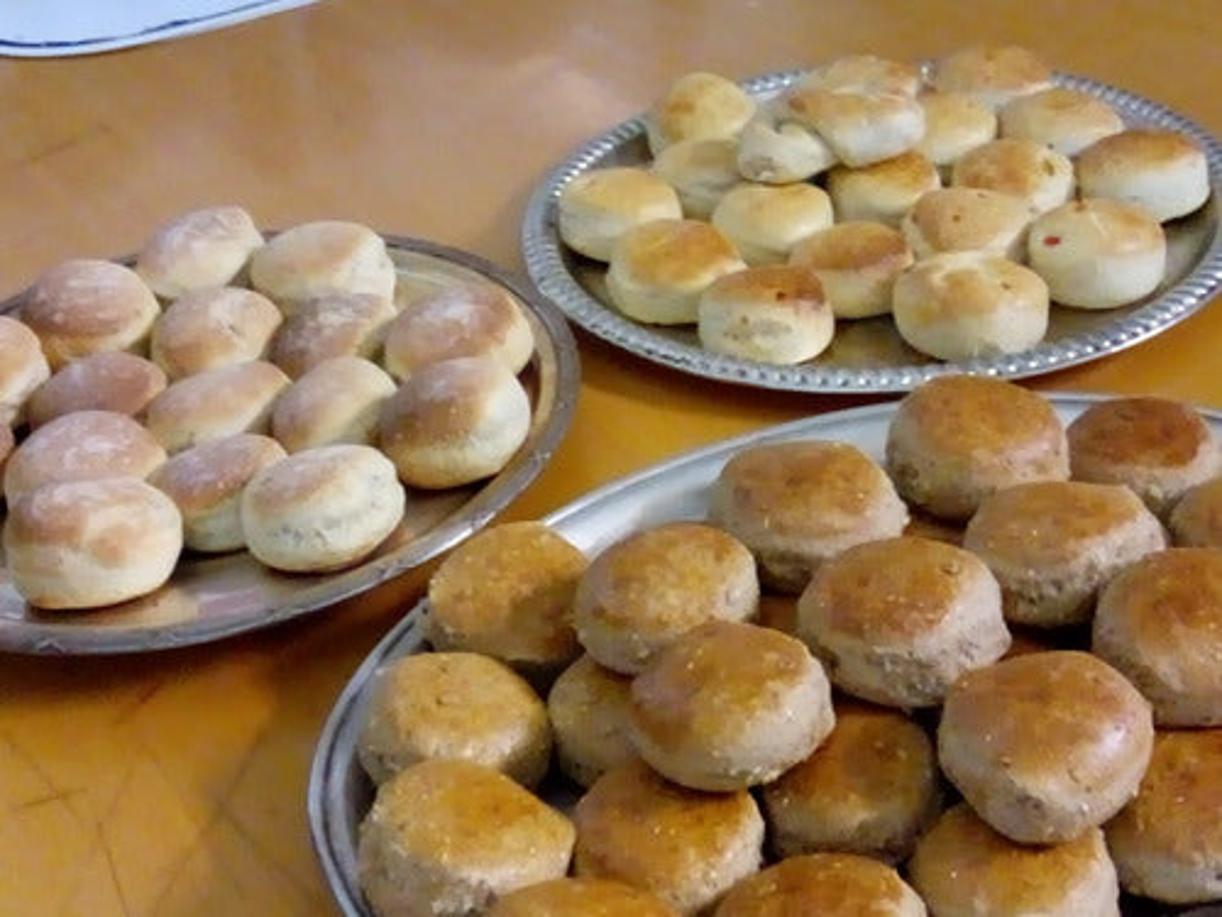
Q1. Planning a pinch grasp on the mini bread loaf located at column 1044, row 744: how wide is it (cm)? Answer in JSON.
A1. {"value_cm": 6.3}

Q2. What's the range from the camera to the mini bread loaf located at column 1044, row 744 (cm)? Answer in JSON.
A2. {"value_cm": 71.3}

Q3. What's the end-to-end length of the pile of buns located at column 885, row 209 (cm)? Answer in JSON.
A3. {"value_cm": 28.2}

Q4. I'm wondering how far the mini bread loaf located at column 1044, row 744 is from the pile of buns located at column 885, row 209. Answer in cm. Answer in JSON.
A4. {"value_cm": 39.3}

Q5. Find the depth of the pile of buns located at column 885, row 209. Answer in cm. Answer in JSON.
A5. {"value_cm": 105.5}

